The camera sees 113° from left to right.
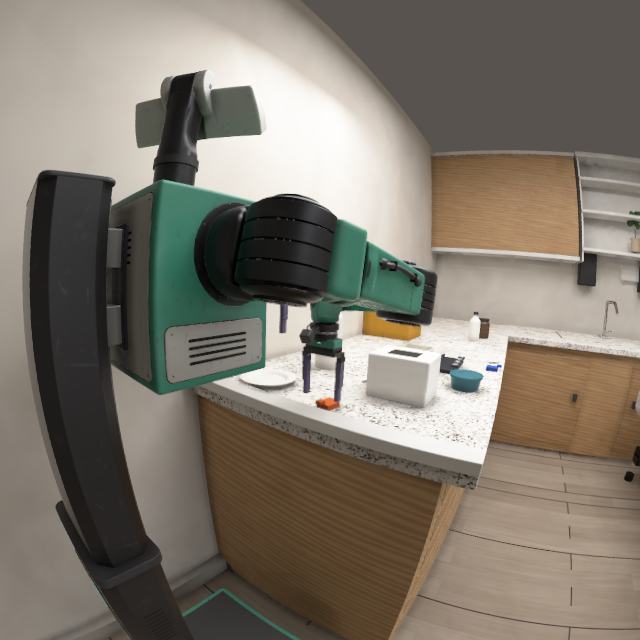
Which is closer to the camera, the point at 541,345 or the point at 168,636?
the point at 168,636

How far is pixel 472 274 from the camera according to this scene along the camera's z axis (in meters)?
3.092

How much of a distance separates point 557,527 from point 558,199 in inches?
105.73

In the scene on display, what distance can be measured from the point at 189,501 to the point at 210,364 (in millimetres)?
941

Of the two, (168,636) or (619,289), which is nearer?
(168,636)

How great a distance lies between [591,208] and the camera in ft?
7.315

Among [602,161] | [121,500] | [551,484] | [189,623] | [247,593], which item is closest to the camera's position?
[121,500]

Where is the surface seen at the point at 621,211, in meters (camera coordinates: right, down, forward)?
(2.928, -1.054, 2.037)

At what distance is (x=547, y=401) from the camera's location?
1.984m

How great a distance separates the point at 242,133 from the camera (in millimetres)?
423

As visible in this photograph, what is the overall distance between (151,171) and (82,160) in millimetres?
210

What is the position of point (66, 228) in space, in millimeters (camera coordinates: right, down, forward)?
(-228, -82, 220)

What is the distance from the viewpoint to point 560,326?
102.37 inches

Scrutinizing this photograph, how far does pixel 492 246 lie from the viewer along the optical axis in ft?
8.951

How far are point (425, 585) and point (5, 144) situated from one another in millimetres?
2000

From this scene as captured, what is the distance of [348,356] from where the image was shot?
4.518ft

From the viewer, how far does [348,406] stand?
82.4 centimetres

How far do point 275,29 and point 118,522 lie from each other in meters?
1.677

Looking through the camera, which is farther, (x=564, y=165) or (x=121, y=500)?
(x=564, y=165)

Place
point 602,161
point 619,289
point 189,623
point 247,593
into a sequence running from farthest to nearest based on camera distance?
1. point 619,289
2. point 602,161
3. point 247,593
4. point 189,623

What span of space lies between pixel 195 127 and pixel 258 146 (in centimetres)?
78.4

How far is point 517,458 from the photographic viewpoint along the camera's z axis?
1961 millimetres

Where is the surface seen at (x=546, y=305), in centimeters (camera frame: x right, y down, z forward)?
(225.6, -14.4, 267.2)
